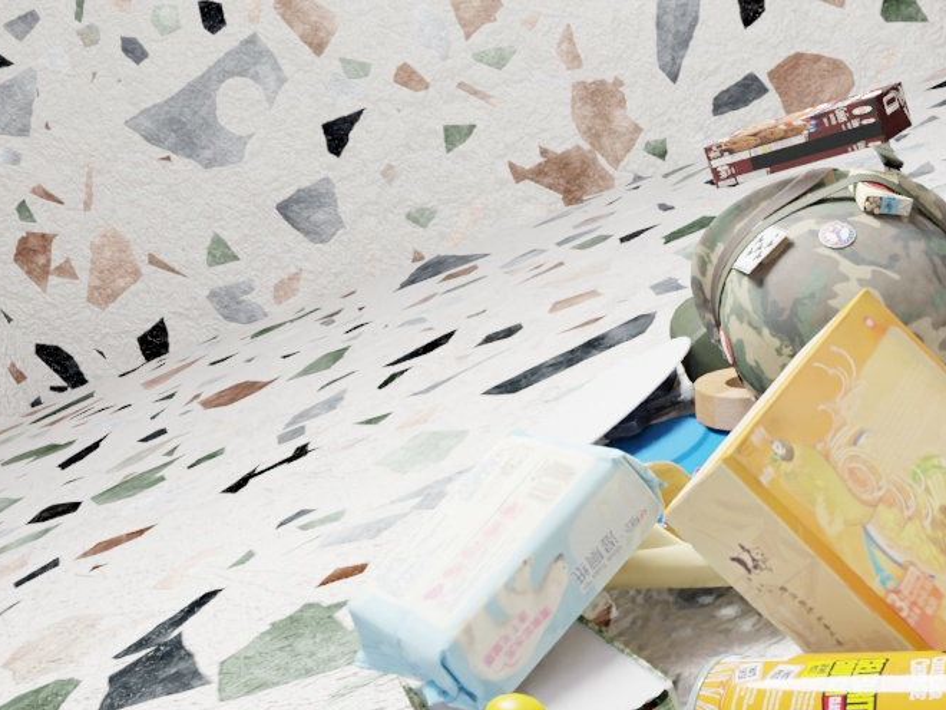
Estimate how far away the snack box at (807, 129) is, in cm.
95.3
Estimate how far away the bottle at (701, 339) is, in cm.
127.8
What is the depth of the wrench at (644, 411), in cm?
120.9
